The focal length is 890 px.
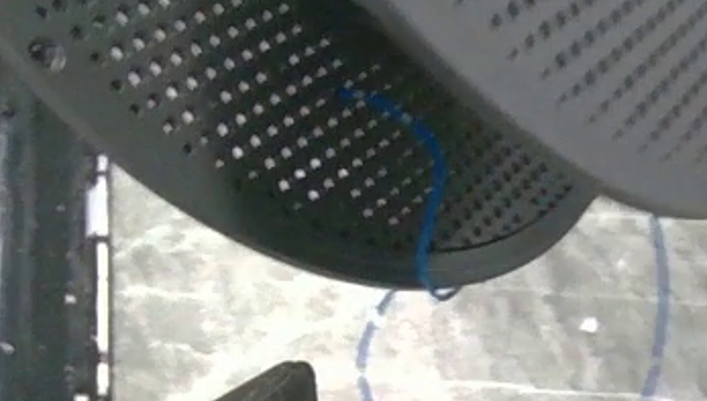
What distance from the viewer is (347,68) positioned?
0.591 feet

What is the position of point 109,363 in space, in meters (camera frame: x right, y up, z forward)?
(-0.111, -0.077, 0.443)

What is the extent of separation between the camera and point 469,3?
4.36 inches

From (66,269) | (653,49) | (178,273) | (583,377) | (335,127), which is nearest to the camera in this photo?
(653,49)

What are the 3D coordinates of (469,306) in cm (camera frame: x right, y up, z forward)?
(4.9, -4.4, 36.6)

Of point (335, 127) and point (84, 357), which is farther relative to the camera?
point (84, 357)

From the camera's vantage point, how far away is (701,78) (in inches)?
5.65

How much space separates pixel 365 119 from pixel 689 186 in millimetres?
71

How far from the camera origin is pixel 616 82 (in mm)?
126

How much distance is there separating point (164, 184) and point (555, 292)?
23.0 cm

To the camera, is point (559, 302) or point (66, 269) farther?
point (66, 269)

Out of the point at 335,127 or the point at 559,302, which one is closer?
the point at 335,127

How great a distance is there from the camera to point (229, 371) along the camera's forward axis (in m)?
0.410

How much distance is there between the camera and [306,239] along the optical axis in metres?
0.166

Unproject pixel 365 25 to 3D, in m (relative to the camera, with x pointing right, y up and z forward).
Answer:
(0.003, 0.035, 0.185)

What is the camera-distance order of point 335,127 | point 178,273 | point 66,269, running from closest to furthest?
1. point 335,127
2. point 178,273
3. point 66,269

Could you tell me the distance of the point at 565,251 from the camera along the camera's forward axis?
1.170 ft

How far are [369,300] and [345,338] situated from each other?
0.020 metres

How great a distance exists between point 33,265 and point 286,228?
1.176 feet

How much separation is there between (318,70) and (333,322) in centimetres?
23.2

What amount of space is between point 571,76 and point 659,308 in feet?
0.764

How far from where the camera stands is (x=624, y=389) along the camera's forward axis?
0.320m

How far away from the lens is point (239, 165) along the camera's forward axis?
161 millimetres
